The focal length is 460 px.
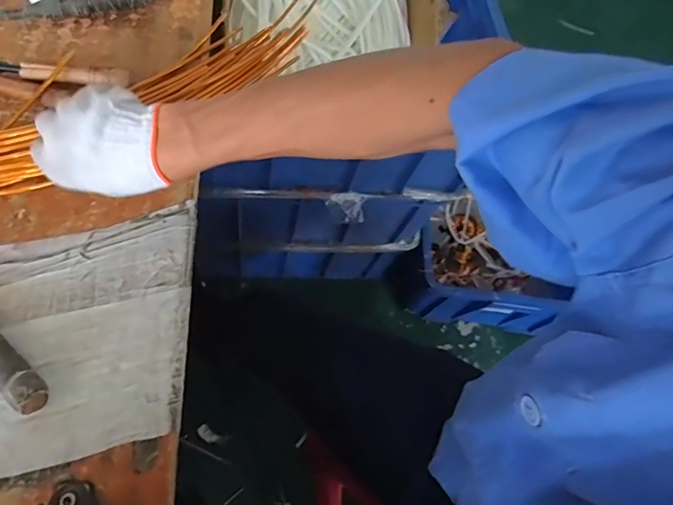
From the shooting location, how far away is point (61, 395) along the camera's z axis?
1.199 ft

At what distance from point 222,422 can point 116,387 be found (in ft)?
2.697

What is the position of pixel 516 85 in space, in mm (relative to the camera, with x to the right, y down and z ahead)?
(104, -100, 281)

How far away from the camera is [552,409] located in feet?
1.020

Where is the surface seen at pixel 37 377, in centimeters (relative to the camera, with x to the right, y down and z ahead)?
(-24.4, 10.2, 34.8)

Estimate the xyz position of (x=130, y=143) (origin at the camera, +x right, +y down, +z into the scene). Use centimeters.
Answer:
(-17.2, -9.1, 35.0)

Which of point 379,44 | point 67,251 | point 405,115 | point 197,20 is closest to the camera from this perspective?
point 405,115

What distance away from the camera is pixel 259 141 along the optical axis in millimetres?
348

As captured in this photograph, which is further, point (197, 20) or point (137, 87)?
point (197, 20)

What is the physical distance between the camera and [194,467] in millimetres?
1055

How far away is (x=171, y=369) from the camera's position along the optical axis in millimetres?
392

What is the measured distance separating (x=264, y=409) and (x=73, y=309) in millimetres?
838

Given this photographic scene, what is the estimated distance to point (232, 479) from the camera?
3.588ft

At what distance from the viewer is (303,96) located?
1.075ft

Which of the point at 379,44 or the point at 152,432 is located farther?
the point at 379,44

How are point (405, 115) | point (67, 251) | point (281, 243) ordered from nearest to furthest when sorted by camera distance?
point (405, 115) < point (67, 251) < point (281, 243)

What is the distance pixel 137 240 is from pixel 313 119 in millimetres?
221

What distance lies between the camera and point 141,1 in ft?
1.765

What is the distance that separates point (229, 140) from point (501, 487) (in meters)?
0.351

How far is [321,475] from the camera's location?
3.222ft

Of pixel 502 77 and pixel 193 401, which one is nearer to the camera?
pixel 502 77

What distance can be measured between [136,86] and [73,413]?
0.361 m

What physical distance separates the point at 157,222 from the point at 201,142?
0.133m
